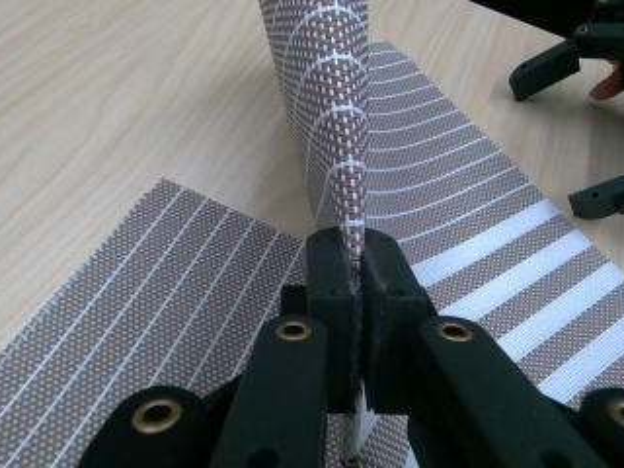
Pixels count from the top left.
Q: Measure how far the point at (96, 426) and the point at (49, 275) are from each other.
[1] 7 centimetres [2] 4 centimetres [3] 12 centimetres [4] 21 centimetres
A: [1]
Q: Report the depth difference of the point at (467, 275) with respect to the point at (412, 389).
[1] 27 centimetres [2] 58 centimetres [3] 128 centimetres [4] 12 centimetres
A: [4]
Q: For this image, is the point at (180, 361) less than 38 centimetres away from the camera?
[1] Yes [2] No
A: [1]
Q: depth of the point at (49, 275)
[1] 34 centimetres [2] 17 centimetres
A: [2]
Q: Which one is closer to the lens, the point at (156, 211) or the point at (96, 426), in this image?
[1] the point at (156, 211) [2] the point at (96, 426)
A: [2]
